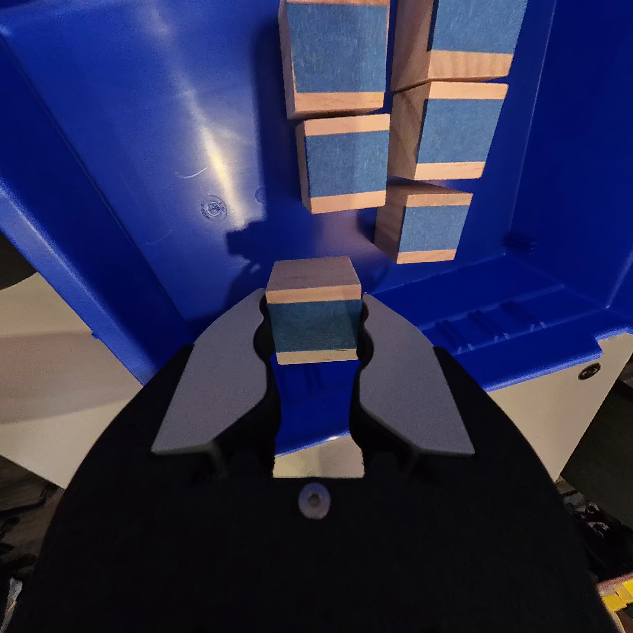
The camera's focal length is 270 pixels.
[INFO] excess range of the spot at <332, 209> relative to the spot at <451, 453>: 0.074 metres
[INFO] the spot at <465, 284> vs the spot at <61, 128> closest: The spot at <61, 128>
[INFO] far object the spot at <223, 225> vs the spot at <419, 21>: The spot at <223, 225>
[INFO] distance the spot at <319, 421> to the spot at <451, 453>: 0.094 metres
